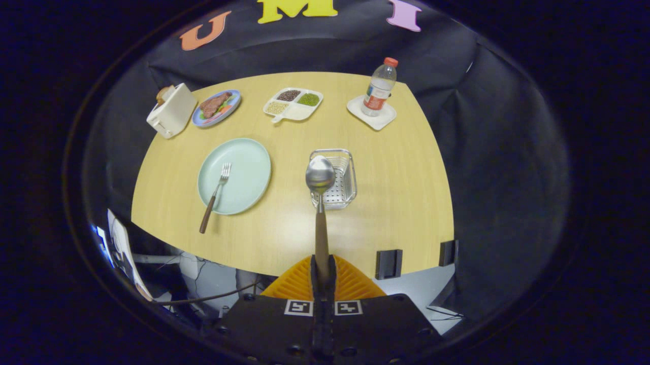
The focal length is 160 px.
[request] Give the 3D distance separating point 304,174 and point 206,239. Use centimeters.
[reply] About 31.0 cm, straight-line.
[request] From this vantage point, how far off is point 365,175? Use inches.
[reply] Roughly 14.7 in from the viewpoint.
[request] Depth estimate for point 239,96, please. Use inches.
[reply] Looks like 16.7 in.
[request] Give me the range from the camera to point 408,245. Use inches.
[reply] Close to 12.4 in.
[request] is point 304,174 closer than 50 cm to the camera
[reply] Yes.
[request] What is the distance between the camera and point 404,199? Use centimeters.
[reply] I'd say 35.6 cm.
